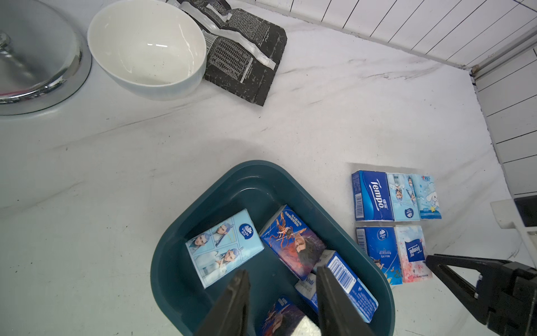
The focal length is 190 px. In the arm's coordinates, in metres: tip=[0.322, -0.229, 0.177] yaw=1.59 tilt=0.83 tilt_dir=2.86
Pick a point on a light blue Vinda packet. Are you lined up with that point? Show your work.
Light blue Vinda packet: at (223, 246)
Going straight down, the gripper lands at: (242, 252)
Offset right in the image ≈ -0.021 m
Offset up in the image ≈ 0.005 m
Image right, in the arm's axes = (cos(yaw), sin(yaw)) = (cos(1.59), sin(1.59)) = (-0.019, 1.000)
Image up, in the arm's axes = (-sin(yaw), cos(yaw)) = (-1.000, -0.019)
Move = offset right · image right + offset up · image up = -0.021 · (-0.019, 1.000) + 0.005 · (-1.000, -0.019) = (-0.005, -0.021) m
New position = tip + move = (0.322, -0.229) + (-0.005, -0.021) = (0.317, -0.250) m
Length of the move = √((-0.005)² + (-0.021)²) = 0.022 m
Lined up (within 0.02 m)? 0.022 ≥ 0.02, so no
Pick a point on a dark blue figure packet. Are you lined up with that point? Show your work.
Dark blue figure packet: at (290, 241)
Going straight down, the gripper lands at: (242, 252)
Offset right in the image ≈ 0.057 m
Offset up in the image ≈ 0.010 m
Image right, in the arm's axes = (cos(yaw), sin(yaw)) = (cos(1.59), sin(1.59)) = (-0.019, 1.000)
Image up, in the arm's axes = (-sin(yaw), cos(yaw)) = (-1.000, -0.019)
Move = offset right · image right + offset up · image up = 0.057 · (-0.019, 1.000) + 0.010 · (-1.000, -0.019) = (-0.011, 0.057) m
New position = tip + move = (0.322, -0.229) + (-0.011, 0.057) = (0.311, -0.172) m
Length of the move = √((-0.011)² + 0.057²) = 0.058 m
Lined up (within 0.02 m)? 0.058 ≥ 0.02, so no
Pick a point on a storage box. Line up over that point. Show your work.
Storage box: at (247, 189)
Going straight down, the gripper lands at: (242, 252)
Offset right in the image ≈ 0.007 m
Offset up in the image ≈ 0.073 m
Image right, in the arm's axes = (cos(yaw), sin(yaw)) = (cos(1.59), sin(1.59)) = (-0.019, 1.000)
Image up, in the arm's axes = (-sin(yaw), cos(yaw)) = (-1.000, -0.019)
Move = offset right · image right + offset up · image up = 0.007 · (-0.019, 1.000) + 0.073 · (-1.000, -0.019) = (-0.073, 0.006) m
New position = tip + move = (0.322, -0.229) + (-0.073, 0.006) = (0.249, -0.223) m
Length of the move = √((-0.073)² + 0.006²) = 0.073 m
Lined up before the move (within 0.02 m)? 0.073 ≥ 0.02, so no
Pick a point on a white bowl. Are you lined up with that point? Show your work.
White bowl: at (145, 46)
Going straight down, the gripper lands at: (242, 252)
Offset right in the image ≈ -0.142 m
Offset up in the image ≈ 0.243 m
Image right, in the arm's axes = (cos(yaw), sin(yaw)) = (cos(1.59), sin(1.59)) = (-0.019, 1.000)
Image up, in the arm's axes = (-sin(yaw), cos(yaw)) = (-1.000, -0.019)
Move = offset right · image right + offset up · image up = -0.142 · (-0.019, 1.000) + 0.243 · (-1.000, -0.019) = (-0.240, -0.147) m
New position = tip + move = (0.322, -0.229) + (-0.240, -0.147) = (0.082, -0.376) m
Length of the move = √((-0.240)² + (-0.147)²) = 0.281 m
Lined up (within 0.02 m)? 0.281 ≥ 0.02, so no
